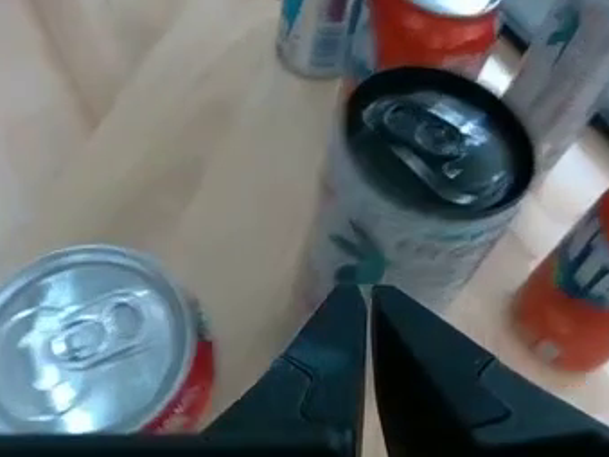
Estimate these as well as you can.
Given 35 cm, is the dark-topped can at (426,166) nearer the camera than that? Yes.
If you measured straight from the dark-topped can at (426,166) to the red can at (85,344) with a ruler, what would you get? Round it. Straight line: 10 cm.
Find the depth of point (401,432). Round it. 8 cm, roughly.
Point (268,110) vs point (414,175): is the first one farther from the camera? Yes.
